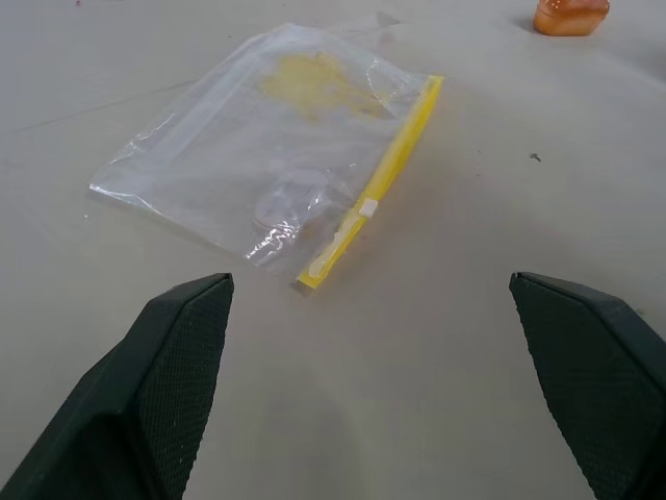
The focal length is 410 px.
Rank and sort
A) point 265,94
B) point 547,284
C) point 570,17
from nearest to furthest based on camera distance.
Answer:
1. point 547,284
2. point 265,94
3. point 570,17

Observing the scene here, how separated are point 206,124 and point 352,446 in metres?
0.209

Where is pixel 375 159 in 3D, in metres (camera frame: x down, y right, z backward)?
(-0.055, 0.026, -0.247)

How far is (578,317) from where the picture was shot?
2.99 inches

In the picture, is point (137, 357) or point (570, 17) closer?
point (137, 357)

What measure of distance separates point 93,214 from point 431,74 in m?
0.262

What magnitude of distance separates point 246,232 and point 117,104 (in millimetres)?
145

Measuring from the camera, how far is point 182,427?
7.0 centimetres

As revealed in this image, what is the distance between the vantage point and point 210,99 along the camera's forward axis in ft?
0.902

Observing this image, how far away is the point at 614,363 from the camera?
66mm

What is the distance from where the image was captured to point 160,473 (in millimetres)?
62

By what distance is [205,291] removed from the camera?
0.283 feet

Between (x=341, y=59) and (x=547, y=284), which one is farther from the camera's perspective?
(x=341, y=59)

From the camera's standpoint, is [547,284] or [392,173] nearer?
[547,284]

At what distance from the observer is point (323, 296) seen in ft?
0.599

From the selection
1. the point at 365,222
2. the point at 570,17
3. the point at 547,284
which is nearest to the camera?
the point at 547,284

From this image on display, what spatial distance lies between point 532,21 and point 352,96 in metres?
0.292

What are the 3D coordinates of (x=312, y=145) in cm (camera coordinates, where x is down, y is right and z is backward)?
(-6.5, -1.2, -25.1)

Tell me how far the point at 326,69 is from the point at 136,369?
0.979 ft

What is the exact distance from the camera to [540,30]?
43.1cm

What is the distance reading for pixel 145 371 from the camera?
6.0 cm

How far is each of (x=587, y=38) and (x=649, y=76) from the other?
3.29 inches

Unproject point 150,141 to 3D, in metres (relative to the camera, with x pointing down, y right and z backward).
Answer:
(-0.066, -0.108, -0.242)
